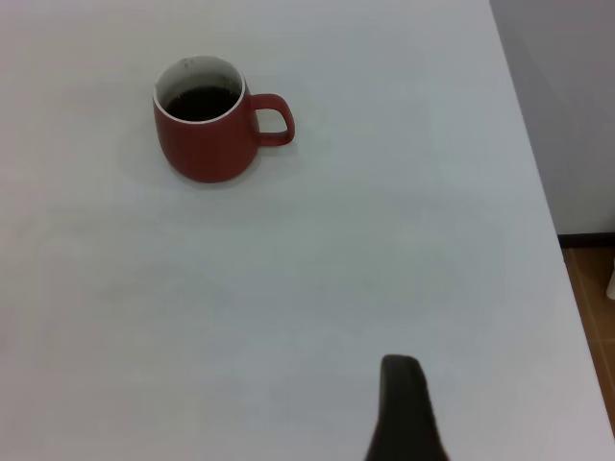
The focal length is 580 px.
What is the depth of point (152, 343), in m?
0.491
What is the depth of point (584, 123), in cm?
104.6
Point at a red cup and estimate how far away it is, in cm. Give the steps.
Location: (205, 125)
Opposite edges: (181, 59), (248, 165)
Size in pixels = √((248 - 181)² + (165 - 59)²) = 125 px
True size ≈ 11.6 cm
Depth = focal length × true size / size in pixels = 580 × 11.6 / 125 = 53.8 cm
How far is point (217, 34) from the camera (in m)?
0.669
